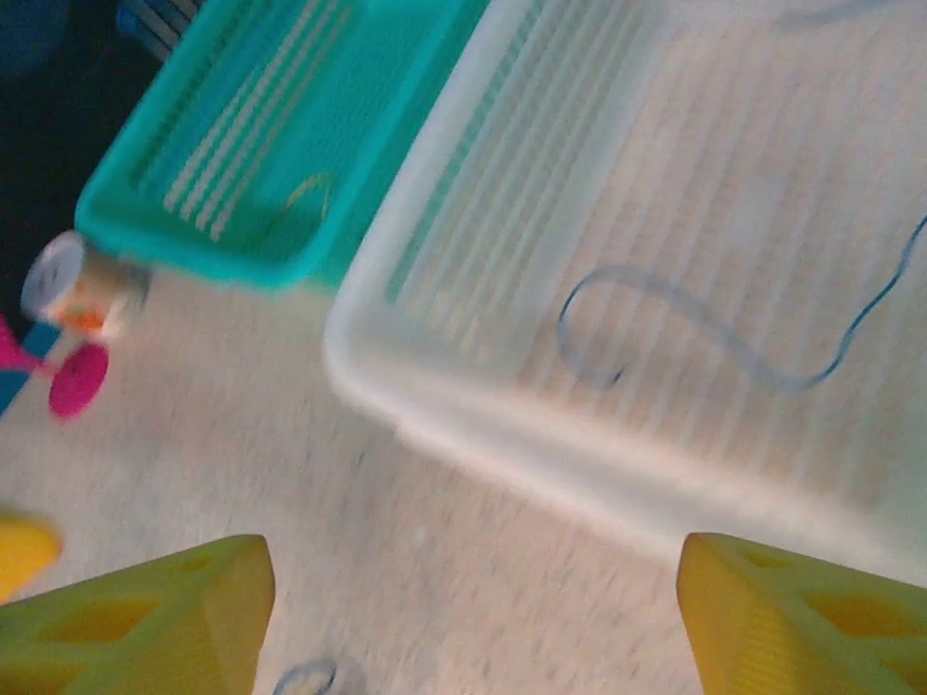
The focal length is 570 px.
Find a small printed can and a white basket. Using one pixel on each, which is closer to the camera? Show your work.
Small printed can: pixel (78, 290), depth ≈ 45.9 cm
White basket: pixel (732, 148), depth ≈ 30.6 cm
Compare the depths: 30.6 < 45.9
Answer: white basket
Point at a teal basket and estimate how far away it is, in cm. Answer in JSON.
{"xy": [252, 165], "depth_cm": 48.0}
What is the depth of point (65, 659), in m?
0.06
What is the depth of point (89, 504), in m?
0.43
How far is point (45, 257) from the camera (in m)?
0.49
